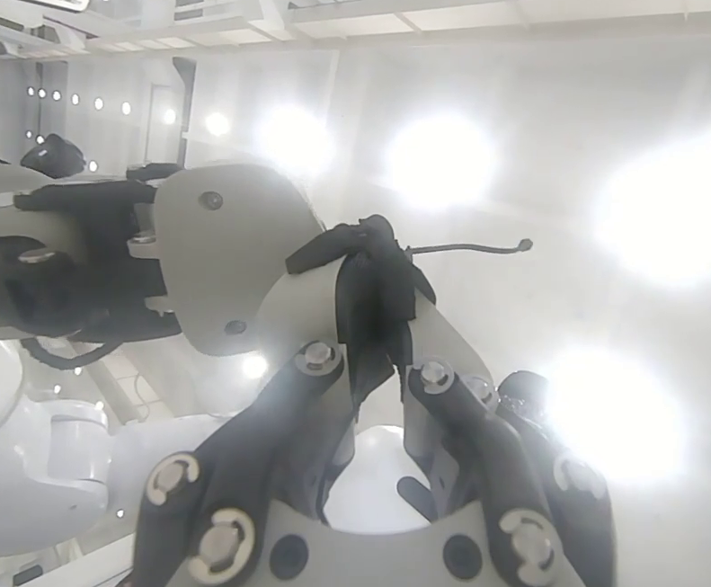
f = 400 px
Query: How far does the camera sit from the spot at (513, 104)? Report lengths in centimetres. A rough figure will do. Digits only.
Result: 426
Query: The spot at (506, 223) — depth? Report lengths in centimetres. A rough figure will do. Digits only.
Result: 458
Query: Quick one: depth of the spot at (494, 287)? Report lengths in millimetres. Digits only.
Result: 4834
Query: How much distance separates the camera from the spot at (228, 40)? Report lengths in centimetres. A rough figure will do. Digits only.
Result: 551
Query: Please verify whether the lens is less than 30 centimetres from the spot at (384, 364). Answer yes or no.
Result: Yes
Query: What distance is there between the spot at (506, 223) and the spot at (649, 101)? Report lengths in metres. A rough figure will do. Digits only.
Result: 1.79
